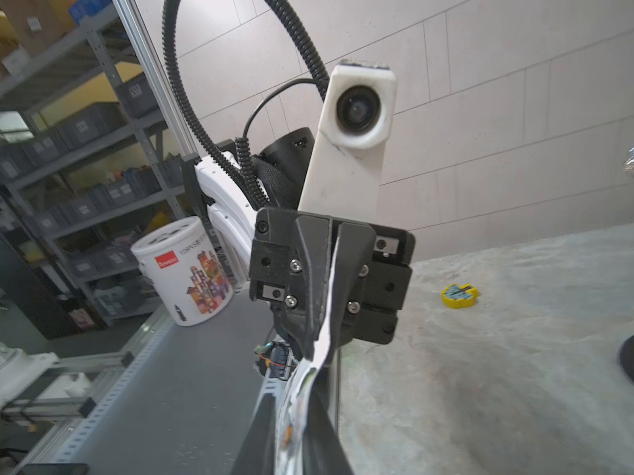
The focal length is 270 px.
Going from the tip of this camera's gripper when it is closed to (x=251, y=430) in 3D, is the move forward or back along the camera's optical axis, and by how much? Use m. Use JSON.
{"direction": "back", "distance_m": 0.025}

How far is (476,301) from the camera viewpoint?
19.52 inches

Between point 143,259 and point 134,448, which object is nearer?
point 134,448

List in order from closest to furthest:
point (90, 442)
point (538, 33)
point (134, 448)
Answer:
point (134, 448) < point (90, 442) < point (538, 33)

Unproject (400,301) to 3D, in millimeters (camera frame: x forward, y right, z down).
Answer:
(177, 52, 39)

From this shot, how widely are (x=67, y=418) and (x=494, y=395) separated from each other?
0.790 meters

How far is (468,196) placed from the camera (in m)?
0.645

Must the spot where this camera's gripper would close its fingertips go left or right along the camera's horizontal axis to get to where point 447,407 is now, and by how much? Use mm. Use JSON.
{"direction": "right", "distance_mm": 176}

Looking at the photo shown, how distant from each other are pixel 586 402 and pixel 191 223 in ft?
2.422

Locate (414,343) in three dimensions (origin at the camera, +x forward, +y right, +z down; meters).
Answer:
(0.453, 0.158, 0.165)

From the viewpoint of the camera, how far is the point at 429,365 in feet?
1.344

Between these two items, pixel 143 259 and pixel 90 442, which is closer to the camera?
pixel 90 442

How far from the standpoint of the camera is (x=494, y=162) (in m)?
0.611

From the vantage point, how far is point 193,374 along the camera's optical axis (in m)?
0.512

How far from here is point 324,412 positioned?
0.075 metres

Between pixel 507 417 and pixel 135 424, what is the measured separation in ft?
1.909

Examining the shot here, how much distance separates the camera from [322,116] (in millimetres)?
151

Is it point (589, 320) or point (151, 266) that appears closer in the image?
point (589, 320)

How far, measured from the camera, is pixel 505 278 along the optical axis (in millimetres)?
526

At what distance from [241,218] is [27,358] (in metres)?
0.844

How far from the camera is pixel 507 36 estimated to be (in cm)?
53.0

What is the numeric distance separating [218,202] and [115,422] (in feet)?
1.517

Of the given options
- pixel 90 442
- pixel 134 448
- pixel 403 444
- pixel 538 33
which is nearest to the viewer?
pixel 403 444

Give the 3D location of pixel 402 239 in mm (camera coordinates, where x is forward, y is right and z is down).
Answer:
(176, 53, 2)

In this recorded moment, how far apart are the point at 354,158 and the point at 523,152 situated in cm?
59.7

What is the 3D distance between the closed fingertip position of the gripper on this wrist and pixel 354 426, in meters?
0.330

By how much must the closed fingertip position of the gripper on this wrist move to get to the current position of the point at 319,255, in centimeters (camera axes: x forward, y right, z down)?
(4.3, 1.0, -4.7)
